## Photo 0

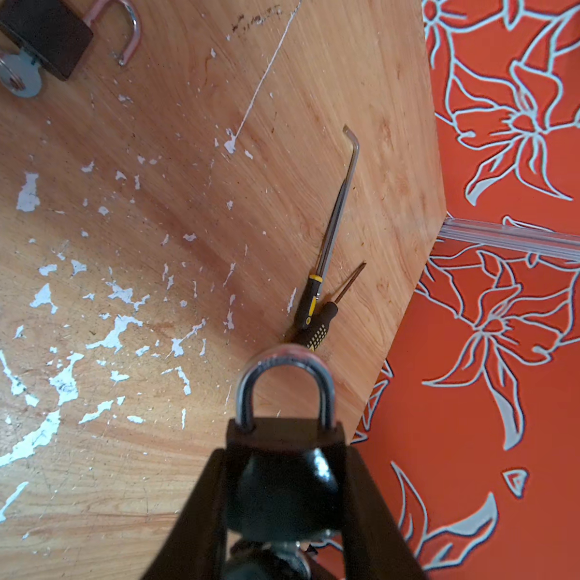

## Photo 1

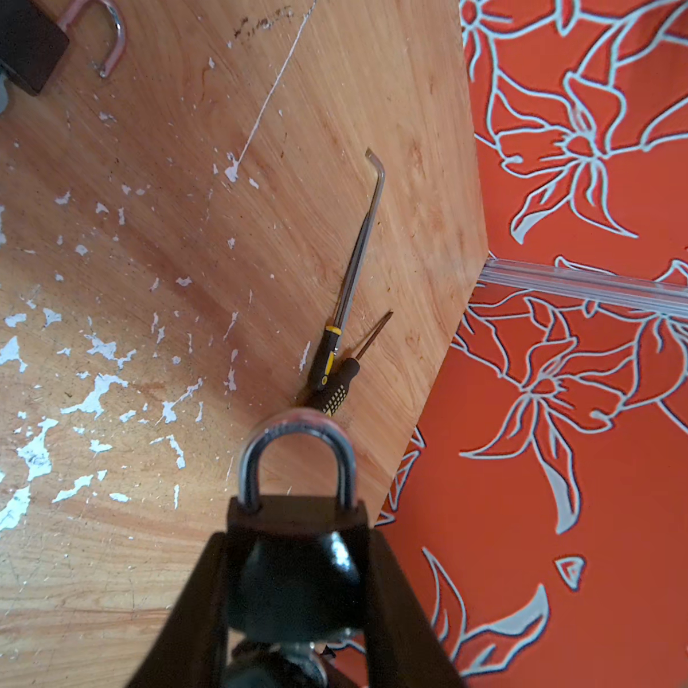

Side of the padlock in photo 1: left.
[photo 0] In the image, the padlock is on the left.
